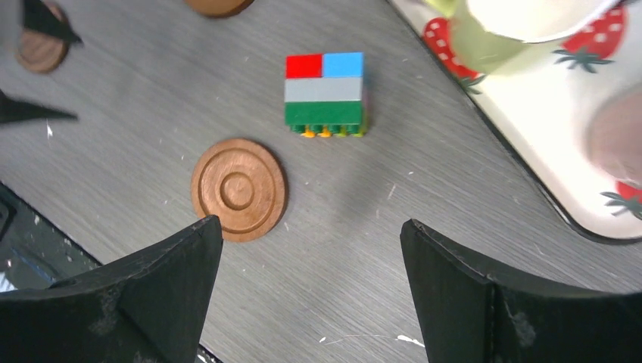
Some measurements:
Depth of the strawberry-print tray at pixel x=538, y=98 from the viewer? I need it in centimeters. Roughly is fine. 28cm
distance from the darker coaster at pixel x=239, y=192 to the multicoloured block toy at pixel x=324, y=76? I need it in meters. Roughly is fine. 0.16m
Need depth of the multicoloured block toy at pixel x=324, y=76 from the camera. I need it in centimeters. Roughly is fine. 27cm
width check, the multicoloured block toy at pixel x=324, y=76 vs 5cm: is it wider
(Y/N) Y
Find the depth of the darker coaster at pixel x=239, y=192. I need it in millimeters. 349mm
